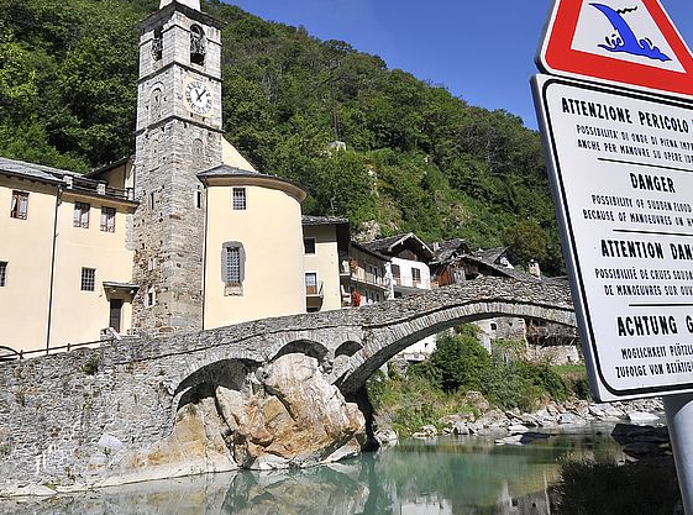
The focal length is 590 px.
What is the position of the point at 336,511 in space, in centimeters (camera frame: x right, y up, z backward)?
(-37, -711, -1719)

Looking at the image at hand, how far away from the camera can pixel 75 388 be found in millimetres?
19315

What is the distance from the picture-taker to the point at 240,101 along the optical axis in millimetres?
47555

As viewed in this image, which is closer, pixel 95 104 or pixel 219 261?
pixel 219 261

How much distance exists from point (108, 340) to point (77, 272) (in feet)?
15.6

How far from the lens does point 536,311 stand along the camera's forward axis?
898 inches

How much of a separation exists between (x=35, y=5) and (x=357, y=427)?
135ft

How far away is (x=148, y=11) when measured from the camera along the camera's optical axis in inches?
2391

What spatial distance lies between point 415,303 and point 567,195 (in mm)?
22324

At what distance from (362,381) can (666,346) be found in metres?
25.3

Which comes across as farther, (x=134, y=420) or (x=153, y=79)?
(x=153, y=79)

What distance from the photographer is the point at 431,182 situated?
64.5 metres

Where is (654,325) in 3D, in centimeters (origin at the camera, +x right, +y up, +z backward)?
(85, -18, -181)

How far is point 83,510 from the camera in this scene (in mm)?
16011

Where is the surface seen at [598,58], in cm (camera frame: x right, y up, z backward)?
(82, 66, -202)

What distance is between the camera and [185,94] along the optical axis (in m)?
28.7

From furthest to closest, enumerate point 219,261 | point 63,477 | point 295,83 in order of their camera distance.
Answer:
point 295,83
point 219,261
point 63,477

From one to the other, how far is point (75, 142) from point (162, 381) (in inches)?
861

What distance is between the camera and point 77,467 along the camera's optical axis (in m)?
18.7

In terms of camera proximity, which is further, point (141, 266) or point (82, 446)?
point (141, 266)

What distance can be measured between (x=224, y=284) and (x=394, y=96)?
174ft

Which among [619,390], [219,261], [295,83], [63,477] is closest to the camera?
[619,390]

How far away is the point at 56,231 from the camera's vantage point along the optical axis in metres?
24.1
